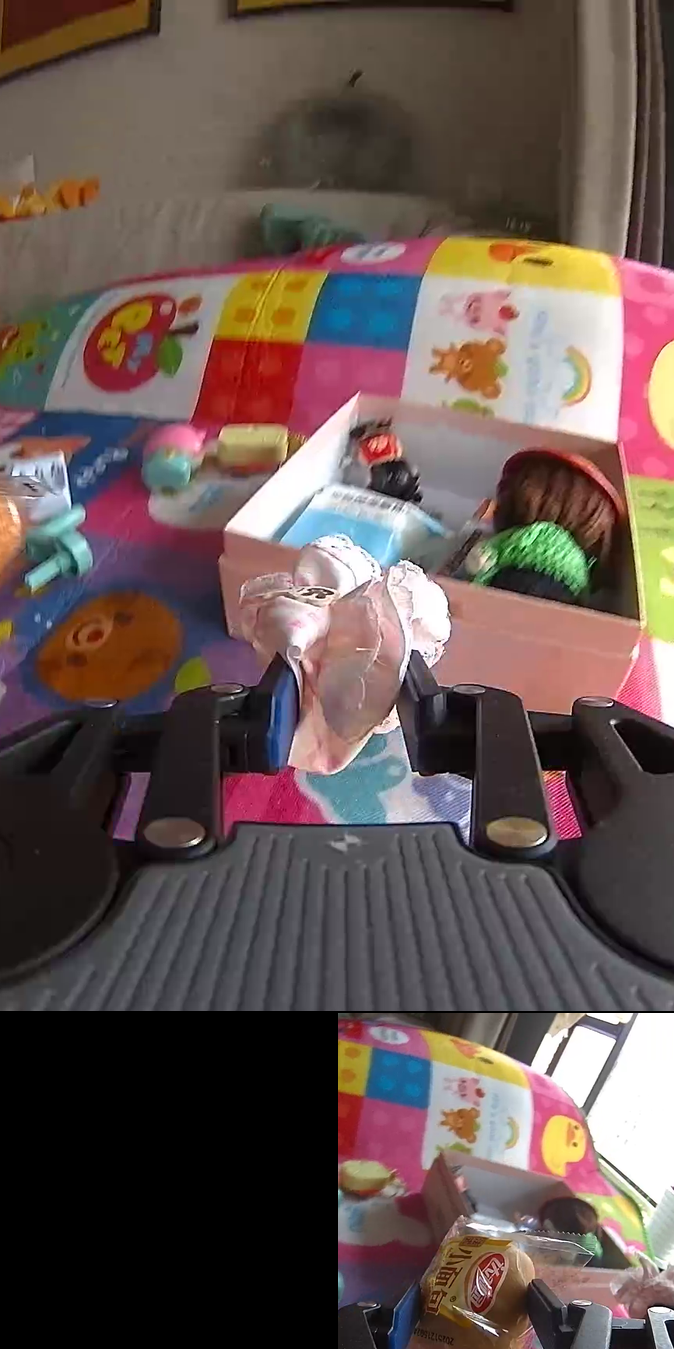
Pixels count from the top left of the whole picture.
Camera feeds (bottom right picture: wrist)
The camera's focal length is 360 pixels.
Prompt: What's the distance to the bright patchwork cartoon play mat located at x=356, y=1085 from the camera position? (Unit: centimetres) Leave out the unit.
Response: 46.2

Prompt: Now determine: pixel x=394, y=1270 or the open pink cardboard box located at x=445, y=1190, which is farther from the camera?
Response: open pink cardboard box located at x=445, y=1190

Prompt: Tell which is farther away: pixel x=665, y=1237 or pixel x=349, y=1262.
Response: pixel x=665, y=1237

Prompt: which one closer to camera, pixel x=634, y=1015 or pixel x=571, y=1169?
Response: pixel x=571, y=1169

Prompt: Work out how far pixel x=560, y=1057 is from the camera's viewpoint. (Unit: centimetres) Leave out the unit.
Response: 336.6

